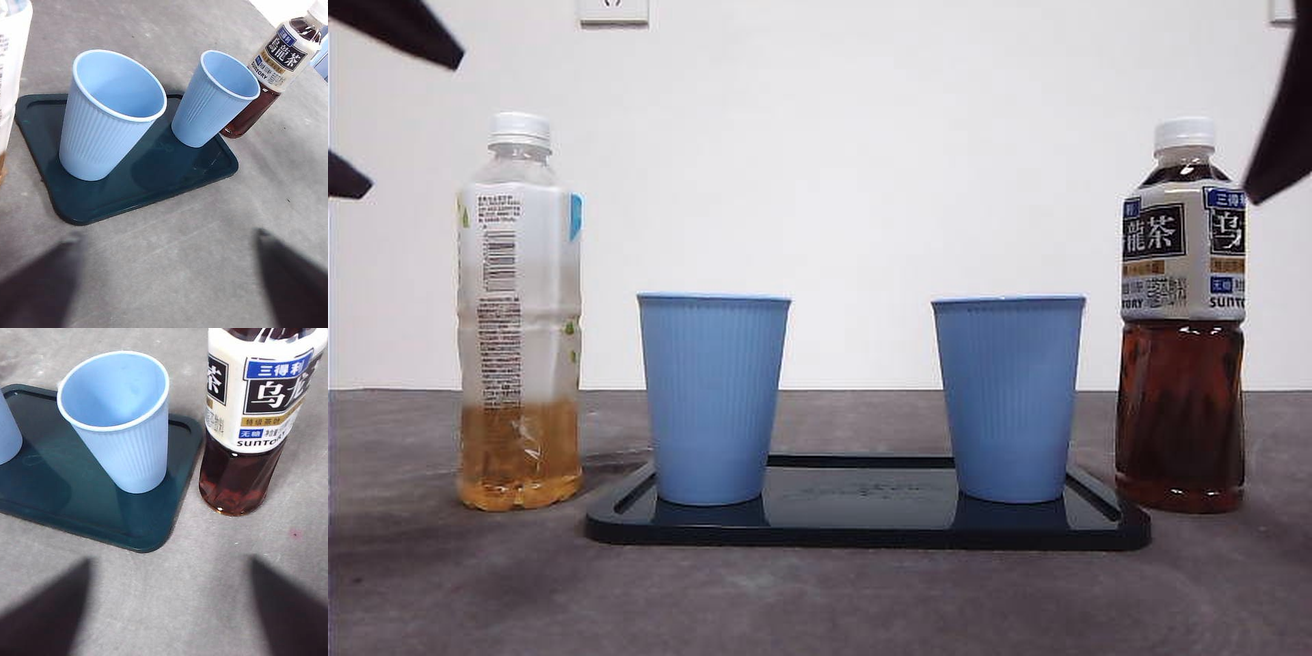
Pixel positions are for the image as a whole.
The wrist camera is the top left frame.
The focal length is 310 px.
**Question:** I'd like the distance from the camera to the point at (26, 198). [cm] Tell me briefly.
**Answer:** I'd estimate 28.6 centimeters.

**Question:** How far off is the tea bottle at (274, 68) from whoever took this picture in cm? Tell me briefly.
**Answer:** It's 41.6 centimeters away.

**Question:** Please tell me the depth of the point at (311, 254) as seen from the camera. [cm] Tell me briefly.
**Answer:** Looks like 41.7 centimeters.

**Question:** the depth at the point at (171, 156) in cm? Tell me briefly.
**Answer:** I'd say 40.1 centimeters.

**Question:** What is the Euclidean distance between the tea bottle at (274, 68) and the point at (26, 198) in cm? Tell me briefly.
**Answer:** Best guess: 34.2 centimeters.

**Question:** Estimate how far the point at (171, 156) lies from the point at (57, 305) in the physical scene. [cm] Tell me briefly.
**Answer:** About 30.9 centimeters, straight-line.

